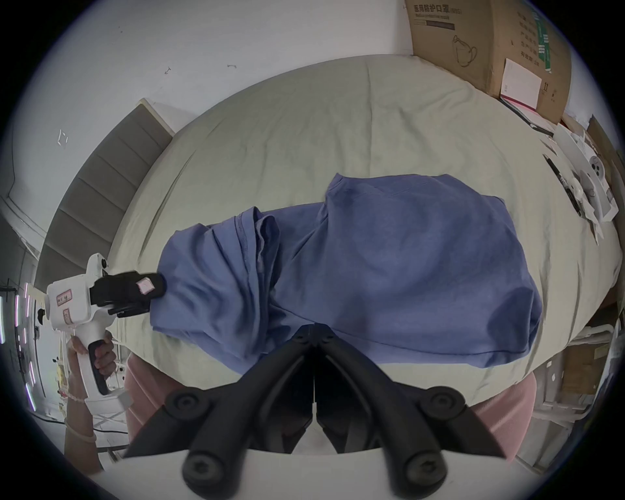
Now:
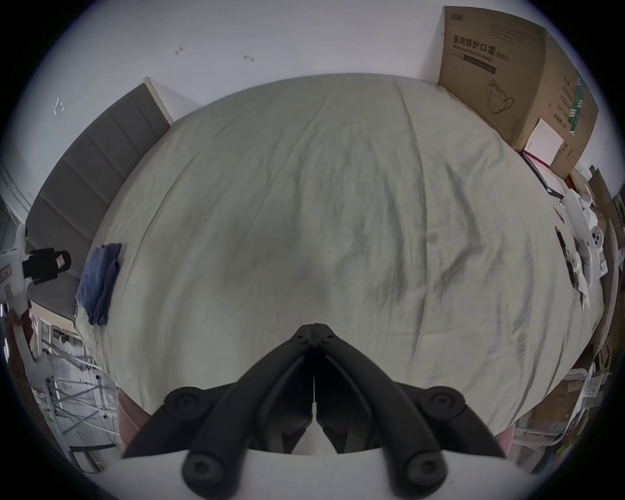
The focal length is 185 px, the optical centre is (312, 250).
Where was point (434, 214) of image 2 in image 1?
[380, 144]
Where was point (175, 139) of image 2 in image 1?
[177, 147]
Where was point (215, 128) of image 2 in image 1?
[208, 130]
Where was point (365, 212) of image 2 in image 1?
[315, 155]
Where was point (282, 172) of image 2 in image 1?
[255, 146]
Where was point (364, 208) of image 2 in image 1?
[314, 153]
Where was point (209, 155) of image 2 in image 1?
[203, 150]
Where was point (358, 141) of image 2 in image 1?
[318, 109]
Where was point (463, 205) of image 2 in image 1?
[414, 134]
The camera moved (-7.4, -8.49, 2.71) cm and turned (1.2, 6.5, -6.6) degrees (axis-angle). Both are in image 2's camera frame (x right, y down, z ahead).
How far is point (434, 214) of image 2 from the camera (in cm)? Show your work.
Match in image 1: (380, 144)
Lens distortion: too large to triangulate
Depth ≈ 20.5 cm
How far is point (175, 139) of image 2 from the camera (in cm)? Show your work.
Match in image 1: (177, 147)
Lens distortion: too large to triangulate
Depth ≈ 49.6 cm
